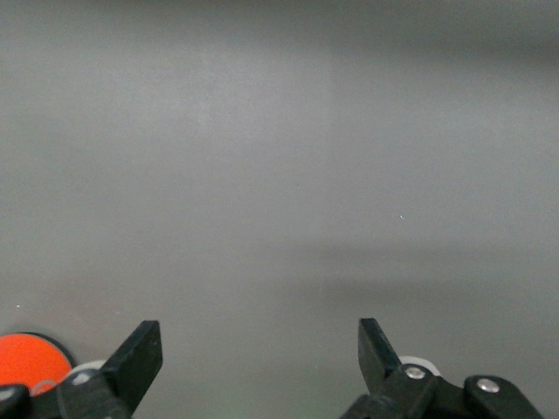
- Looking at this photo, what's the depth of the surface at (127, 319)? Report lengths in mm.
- ~628 millimeters.
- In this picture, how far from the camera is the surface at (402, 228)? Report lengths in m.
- ~0.599 meters.
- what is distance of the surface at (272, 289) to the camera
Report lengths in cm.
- ~61.8 centimeters.
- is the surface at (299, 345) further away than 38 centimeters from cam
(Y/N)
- Y.
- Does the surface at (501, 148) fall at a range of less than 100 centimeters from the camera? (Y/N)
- Y.
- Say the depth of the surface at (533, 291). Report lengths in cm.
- ~61.7 centimeters.
